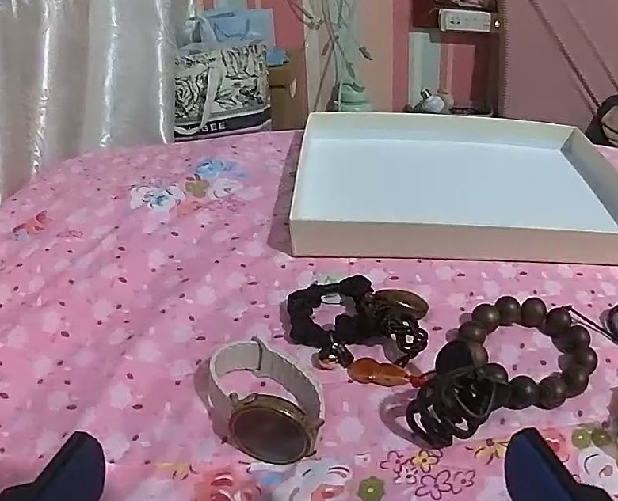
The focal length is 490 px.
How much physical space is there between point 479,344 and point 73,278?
0.30 metres

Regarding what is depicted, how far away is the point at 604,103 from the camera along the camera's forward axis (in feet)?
3.83

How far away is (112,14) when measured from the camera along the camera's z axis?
67.3 cm

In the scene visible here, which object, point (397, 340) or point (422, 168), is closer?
point (397, 340)

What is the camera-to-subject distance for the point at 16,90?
1.647ft

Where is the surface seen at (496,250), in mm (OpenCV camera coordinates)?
(146, -2, 365)

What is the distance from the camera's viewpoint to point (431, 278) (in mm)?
359

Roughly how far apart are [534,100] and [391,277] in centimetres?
108.3

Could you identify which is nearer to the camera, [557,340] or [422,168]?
[557,340]

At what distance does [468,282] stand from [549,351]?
8.4 centimetres

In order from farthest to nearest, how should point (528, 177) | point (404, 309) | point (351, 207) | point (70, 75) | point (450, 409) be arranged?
1. point (70, 75)
2. point (528, 177)
3. point (351, 207)
4. point (404, 309)
5. point (450, 409)

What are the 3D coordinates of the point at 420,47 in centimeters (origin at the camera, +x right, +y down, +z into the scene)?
(31.2, -57.9, 127.7)

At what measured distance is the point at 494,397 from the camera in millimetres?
236

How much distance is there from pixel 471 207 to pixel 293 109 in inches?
34.64

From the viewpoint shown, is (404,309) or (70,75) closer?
(404,309)

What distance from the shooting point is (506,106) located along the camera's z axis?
120.2 cm

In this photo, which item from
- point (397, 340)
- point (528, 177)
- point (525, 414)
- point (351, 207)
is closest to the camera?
point (525, 414)

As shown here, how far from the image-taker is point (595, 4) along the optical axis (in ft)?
3.50

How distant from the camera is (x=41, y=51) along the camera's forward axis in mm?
552

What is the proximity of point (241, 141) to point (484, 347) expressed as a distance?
37.4cm

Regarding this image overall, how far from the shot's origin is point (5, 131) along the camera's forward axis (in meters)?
0.50

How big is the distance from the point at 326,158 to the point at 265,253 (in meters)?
0.18

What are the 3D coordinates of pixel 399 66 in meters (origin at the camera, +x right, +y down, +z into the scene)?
(0.256, -0.527, 1.313)
